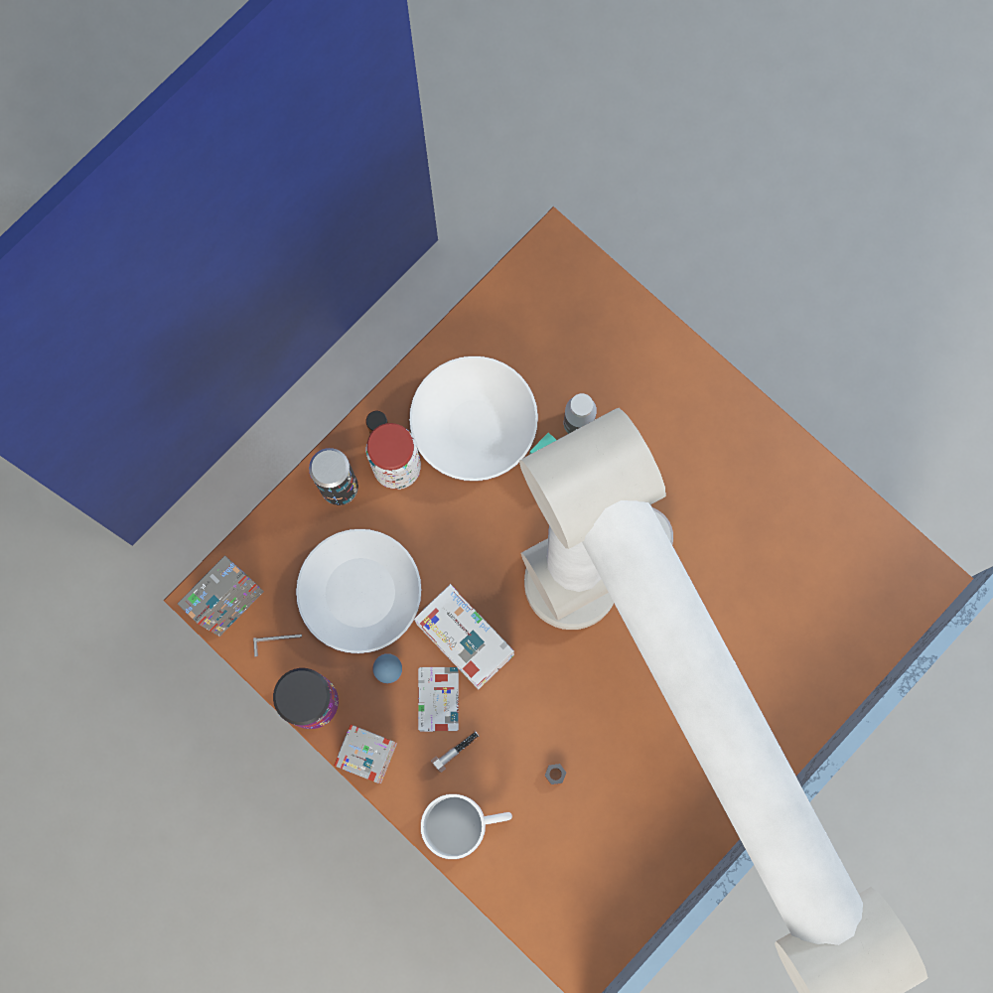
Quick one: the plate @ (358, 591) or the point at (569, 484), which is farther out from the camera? plate @ (358, 591)
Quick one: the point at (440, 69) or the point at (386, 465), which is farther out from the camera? point at (440, 69)
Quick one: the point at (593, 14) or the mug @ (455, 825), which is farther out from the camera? point at (593, 14)
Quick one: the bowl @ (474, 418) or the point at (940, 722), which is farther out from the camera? point at (940, 722)
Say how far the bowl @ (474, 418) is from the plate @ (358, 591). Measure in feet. 1.0
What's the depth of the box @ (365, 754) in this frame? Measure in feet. 6.7
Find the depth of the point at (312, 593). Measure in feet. 7.1
